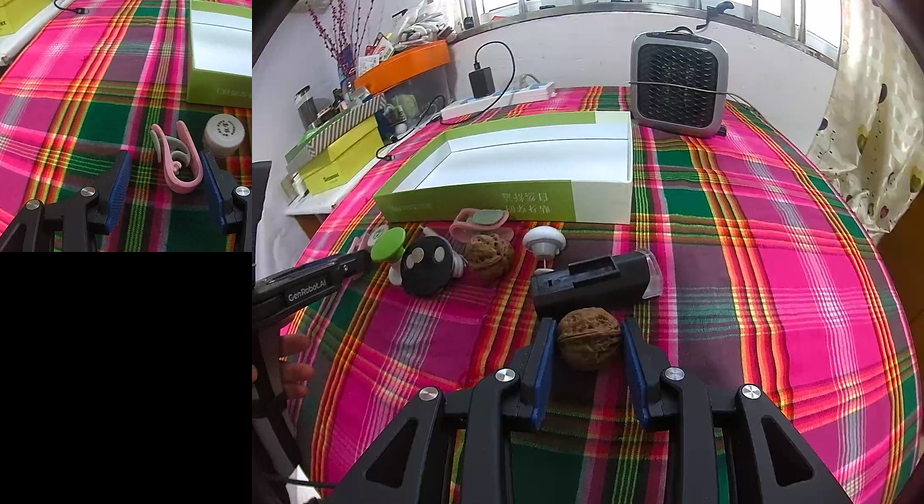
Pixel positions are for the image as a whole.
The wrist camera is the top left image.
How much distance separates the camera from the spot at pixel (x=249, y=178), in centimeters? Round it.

approx. 11 cm

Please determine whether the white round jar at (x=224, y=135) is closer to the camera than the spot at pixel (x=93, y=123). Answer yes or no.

yes

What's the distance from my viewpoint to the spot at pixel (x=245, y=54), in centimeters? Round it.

approx. 17 cm

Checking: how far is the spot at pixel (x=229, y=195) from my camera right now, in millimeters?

approx. 71 mm

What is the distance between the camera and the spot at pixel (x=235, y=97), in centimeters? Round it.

approx. 13 cm

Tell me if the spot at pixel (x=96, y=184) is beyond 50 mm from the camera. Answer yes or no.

yes

